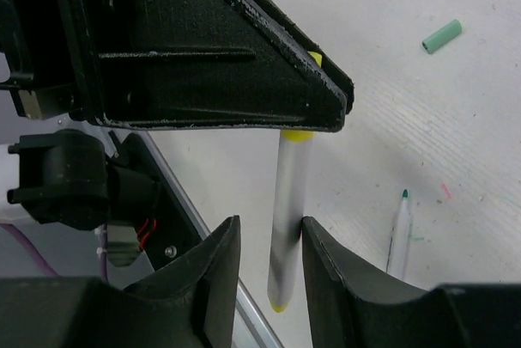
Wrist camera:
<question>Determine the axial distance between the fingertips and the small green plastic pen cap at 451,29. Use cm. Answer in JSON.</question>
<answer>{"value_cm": 19.0}</answer>
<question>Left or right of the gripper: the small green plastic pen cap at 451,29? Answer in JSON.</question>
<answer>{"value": "right"}</answer>
